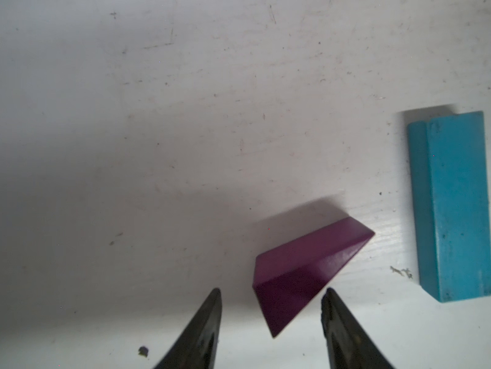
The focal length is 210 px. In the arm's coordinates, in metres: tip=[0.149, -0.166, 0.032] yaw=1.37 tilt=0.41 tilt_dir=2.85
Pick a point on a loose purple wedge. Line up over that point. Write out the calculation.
Loose purple wedge: pixel (303, 271)
Where the gripper would land: (271, 297)
Gap right in the picture ≈ 0.014 m
Gap up in the picture ≈ 0.013 m
Picture right, in the arm's axes = (cos(yaw), sin(yaw)) = (cos(1.37), sin(1.37)) = (0.199, 0.980)
Picture up, in the arm's axes = (-sin(yaw), cos(yaw)) = (-0.980, 0.199)
Move = gap right × picture right + gap up × picture up = 0.014 × (0.199, 0.980) + 0.013 × (-0.980, 0.199) = (-0.010, 0.016) m
Goal = tip + move = (0.149, -0.166) + (-0.010, 0.016) = (0.139, -0.150) m
Length of the move = √((-0.010)² + 0.016²) = 0.019 m
Lined up already (within 0.02 m)? 0.019 < 0.02, so yes
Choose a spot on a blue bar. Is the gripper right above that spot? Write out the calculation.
Blue bar: pixel (452, 208)
Where the gripper would land: (271, 297)
Gap right in the picture ≈ 0.091 m
Gap up in the picture ≈ 0.037 m
Picture right, in the arm's axes = (cos(yaw), sin(yaw)) = (cos(1.37), sin(1.37)) = (0.199, 0.980)
Picture up, in the arm's axes = (-sin(yaw), cos(yaw)) = (-0.980, 0.199)
Move = gap right × picture right + gap up × picture up = 0.091 × (0.199, 0.980) + 0.037 × (-0.980, 0.199) = (-0.018, 0.097) m
Goal = tip + move = (0.149, -0.166) + (-0.018, 0.097) = (0.131, -0.069) m
Length of the move = √((-0.018)² + 0.097²) = 0.099 m
Lined up (within 0.02 m)? 0.099 ≥ 0.02, so no
